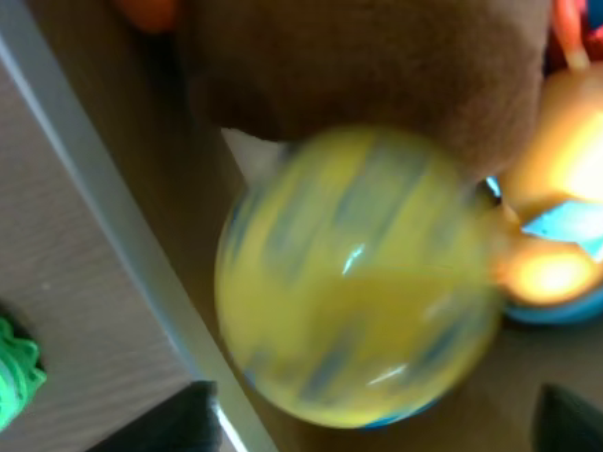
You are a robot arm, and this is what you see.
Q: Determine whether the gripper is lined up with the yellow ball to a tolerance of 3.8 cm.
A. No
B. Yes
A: B. Yes
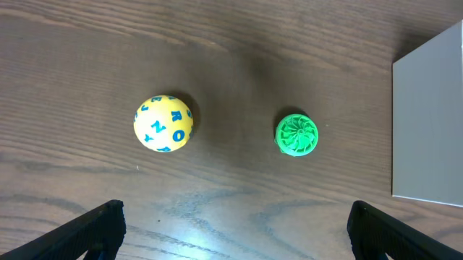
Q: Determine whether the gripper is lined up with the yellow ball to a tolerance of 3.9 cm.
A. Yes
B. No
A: B. No
